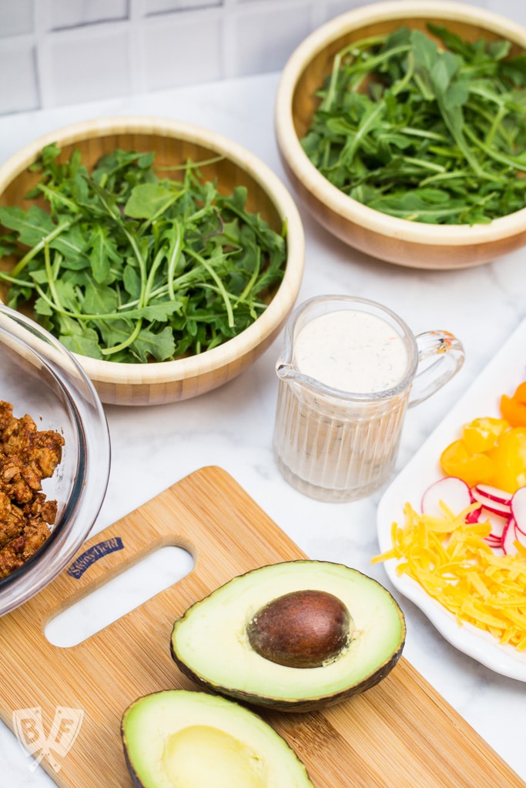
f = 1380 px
width of the avocado pit	0.034 meters
the radish slice with red rim at x=447, y=495 width, estimated	0.026 meters
object width the avocado half at x=257, y=669	0.067 meters
the avocado half at x=257, y=669–the cutting board handle hole at x=118, y=596 distance	0.108 meters
